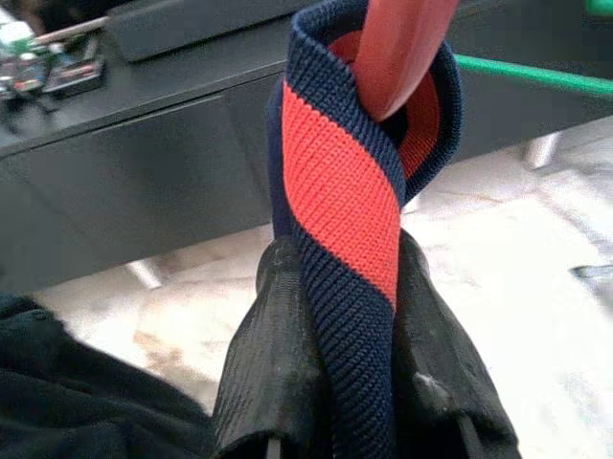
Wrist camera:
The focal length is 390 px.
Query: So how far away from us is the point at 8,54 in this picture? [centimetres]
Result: 82.1 centimetres
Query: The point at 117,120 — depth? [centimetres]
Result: 59.7 centimetres
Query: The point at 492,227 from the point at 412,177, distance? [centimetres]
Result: 100.4 centimetres
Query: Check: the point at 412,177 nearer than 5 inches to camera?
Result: yes
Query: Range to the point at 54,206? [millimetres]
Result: 687 millimetres
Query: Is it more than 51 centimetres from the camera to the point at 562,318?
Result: yes
